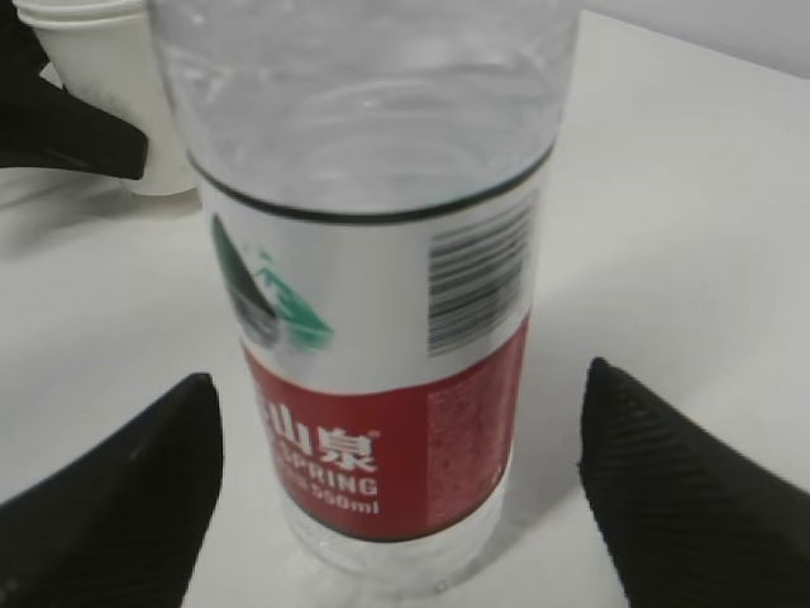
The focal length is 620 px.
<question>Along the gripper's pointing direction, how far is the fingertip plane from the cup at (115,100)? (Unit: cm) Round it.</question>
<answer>About 18cm, forward only.</answer>
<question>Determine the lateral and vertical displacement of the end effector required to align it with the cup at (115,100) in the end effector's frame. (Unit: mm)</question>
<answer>You'd move 119mm to the left and 33mm up.</answer>
